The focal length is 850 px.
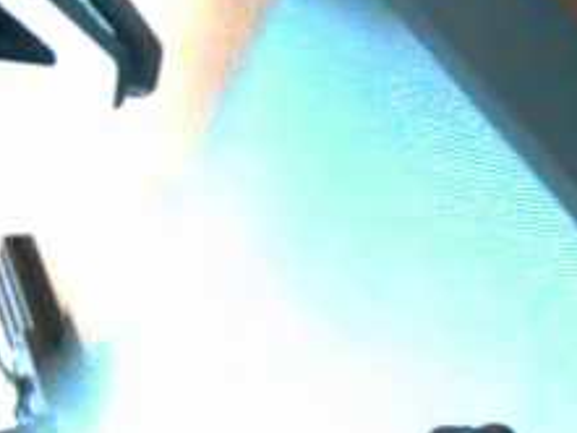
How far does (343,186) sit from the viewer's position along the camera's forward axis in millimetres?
229

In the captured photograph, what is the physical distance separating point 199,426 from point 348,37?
0.483ft

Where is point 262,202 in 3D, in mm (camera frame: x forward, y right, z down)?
(264, -7, -4)

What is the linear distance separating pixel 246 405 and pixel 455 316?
101mm

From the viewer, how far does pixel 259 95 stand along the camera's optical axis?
10.37 inches

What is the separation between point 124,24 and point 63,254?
19.42 inches

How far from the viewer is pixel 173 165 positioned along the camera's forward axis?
51.1 cm

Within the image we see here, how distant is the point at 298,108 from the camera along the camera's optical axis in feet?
0.81

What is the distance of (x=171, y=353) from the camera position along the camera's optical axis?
31.8cm

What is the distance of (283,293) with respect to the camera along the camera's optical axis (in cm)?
25.5

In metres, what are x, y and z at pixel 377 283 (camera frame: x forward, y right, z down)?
(0.218, 0.023, 0.017)

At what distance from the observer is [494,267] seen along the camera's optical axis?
183 mm

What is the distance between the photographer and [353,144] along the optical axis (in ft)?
0.74

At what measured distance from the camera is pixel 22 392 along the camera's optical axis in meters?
0.67

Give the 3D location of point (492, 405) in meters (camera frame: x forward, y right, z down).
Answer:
(0.185, 0.045, 0.042)

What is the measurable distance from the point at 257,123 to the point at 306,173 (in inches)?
1.21

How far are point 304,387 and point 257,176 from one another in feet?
0.21
